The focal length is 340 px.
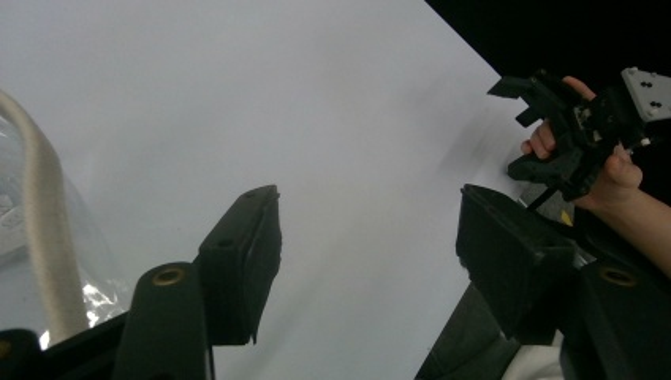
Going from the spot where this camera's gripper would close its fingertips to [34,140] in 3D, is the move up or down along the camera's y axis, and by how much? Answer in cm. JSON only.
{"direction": "up", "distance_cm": 2.0}

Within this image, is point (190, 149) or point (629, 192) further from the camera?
point (629, 192)

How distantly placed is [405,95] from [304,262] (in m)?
0.255

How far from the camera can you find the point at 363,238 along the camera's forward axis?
13.72 inches

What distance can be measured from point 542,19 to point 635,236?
41.4 cm

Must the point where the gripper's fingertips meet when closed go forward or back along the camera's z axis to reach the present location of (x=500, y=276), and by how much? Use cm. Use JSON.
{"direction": "back", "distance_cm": 3.6}

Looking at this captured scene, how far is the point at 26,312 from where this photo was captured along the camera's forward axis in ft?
0.756

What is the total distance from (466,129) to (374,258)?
235 mm

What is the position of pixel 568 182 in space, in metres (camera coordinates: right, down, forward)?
(0.227, -0.007, 0.332)

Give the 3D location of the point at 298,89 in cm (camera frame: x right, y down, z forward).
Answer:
(-4.2, -11.2, 38.2)

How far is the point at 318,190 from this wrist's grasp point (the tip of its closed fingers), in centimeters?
23.6

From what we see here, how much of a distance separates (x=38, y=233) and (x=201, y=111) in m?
0.273

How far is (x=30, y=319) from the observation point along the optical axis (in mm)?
230

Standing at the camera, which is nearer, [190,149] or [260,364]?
[260,364]

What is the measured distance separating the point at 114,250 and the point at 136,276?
0.026m

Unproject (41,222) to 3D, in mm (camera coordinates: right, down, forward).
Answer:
(-68, 8, 79)

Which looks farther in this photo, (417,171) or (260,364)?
(417,171)

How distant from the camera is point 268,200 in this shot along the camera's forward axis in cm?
9.3

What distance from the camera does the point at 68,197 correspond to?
263 mm

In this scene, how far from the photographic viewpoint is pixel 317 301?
0.309 meters

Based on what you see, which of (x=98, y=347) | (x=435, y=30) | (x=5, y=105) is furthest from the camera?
(x=435, y=30)

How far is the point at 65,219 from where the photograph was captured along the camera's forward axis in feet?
0.278

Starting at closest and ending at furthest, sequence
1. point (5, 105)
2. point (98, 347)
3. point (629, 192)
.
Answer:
point (98, 347), point (5, 105), point (629, 192)

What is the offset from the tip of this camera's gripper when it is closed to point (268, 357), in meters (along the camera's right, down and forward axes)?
(-0.065, 0.128, 0.165)

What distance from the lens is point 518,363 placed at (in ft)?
1.575

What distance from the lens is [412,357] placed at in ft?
1.069

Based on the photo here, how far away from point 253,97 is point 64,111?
0.531ft
